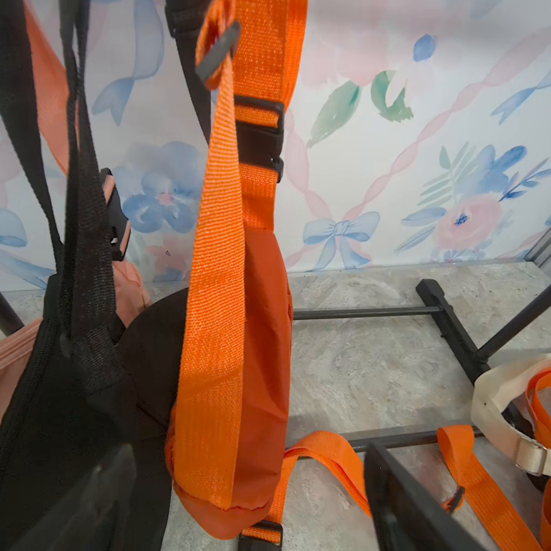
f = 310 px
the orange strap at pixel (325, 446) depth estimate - 12.7 inches
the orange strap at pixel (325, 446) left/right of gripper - Right
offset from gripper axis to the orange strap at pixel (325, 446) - Right: 3.1 inches, down: 8.0 inches
